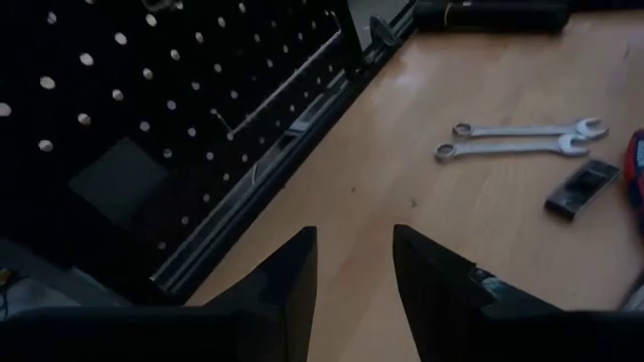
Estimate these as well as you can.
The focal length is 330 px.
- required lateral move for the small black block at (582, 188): right
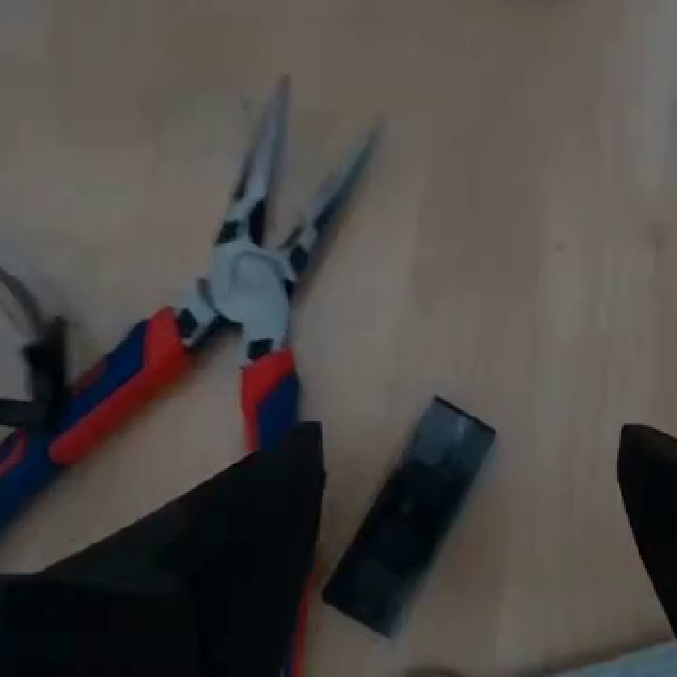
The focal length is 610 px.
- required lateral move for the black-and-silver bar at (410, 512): left
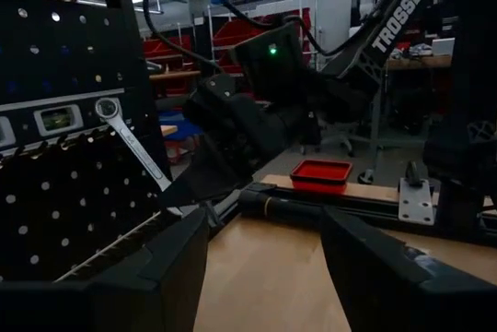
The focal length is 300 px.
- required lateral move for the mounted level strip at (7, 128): left
